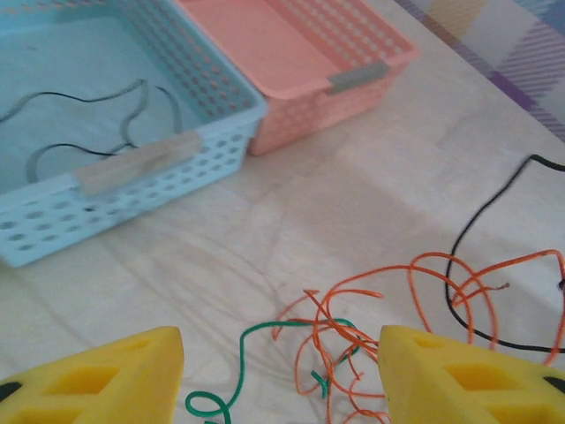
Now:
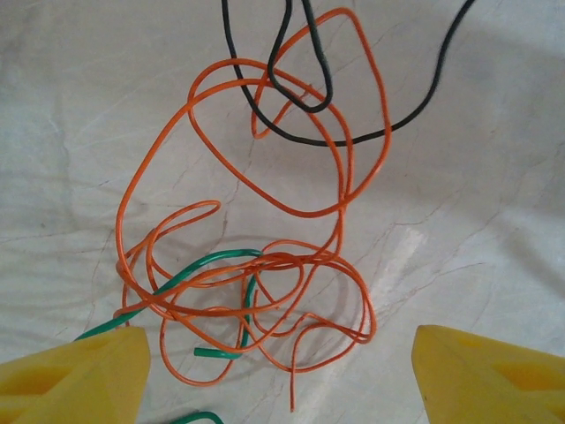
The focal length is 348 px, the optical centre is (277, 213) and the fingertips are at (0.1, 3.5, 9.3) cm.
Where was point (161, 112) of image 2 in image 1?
[328, 241]
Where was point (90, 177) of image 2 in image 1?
[285, 252]
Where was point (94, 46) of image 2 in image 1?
[311, 200]
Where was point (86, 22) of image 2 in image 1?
[312, 190]
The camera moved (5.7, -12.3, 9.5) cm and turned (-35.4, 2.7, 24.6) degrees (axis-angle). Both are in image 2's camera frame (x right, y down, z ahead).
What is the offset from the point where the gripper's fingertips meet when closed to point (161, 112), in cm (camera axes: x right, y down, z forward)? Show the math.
Same point in image 1: (328, 241)
Lens distortion: small
With the camera's turn undone = (328, 241) rotated by (35.4, -2.7, -24.6) degrees = (275, -13)
Shift in y = -13 - 112 = -125 px
Pixels from centre = -13 - 213 = -226 px
Depth = (focal length * move down - pixels from centre * move ahead) / shift = (348 * (-12.3) - (-226) * 9.5) / (-125) = (-4280.4 - (-2147)) / (-125) = -2133.4 / (-125) = 17.1 cm
Right of the camera = (x - centre x) * depth / focal length = (161 - 277) * 17.1 / 348 = -5.7 cm
Down from the camera = (y - centre y) * depth / focal length = (112 - 213) * 17.1 / 348 = -5.0 cm
From the fingertips = (right, down, depth) - fingertips = (-5.7, -5.0, 17.1) - (0.1, 3.5, 9.3) = (-5.8, -8.5, 7.8) cm
Would closing now pinch that exact spot? no
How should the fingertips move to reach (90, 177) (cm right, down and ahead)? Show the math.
Same point in image 1: (285, 252)
Lens distortion: small
With the camera's turn undone = (285, 252) rotated by (35.4, -2.7, -24.6) degrees = (235, 23)
Shift in y = 23 - 177 = -154 px
Pixels from centre = 23 - 213 = -190 px
Depth = (focal length * move down - pixels from centre * move ahead) / shift = (348 * (-12.3) - (-190) * 9.5) / (-154) = (-4280.4 - (-1805)) / (-154) = -2475.4 / (-154) = 16.1 cm
Right of the camera = (x - centre x) * depth / focal length = (90 - 277) * 16.1 / 348 = -8.7 cm
Down from the camera = (y - centre y) * depth / focal length = (177 - 213) * 16.1 / 348 = -1.7 cm
From the fingertips = (right, down, depth) - fingertips = (-8.7, -1.7, 16.1) - (0.1, 3.5, 9.3) = (-8.8, -5.2, 6.8) cm
Would closing now pinch that exact spot? no
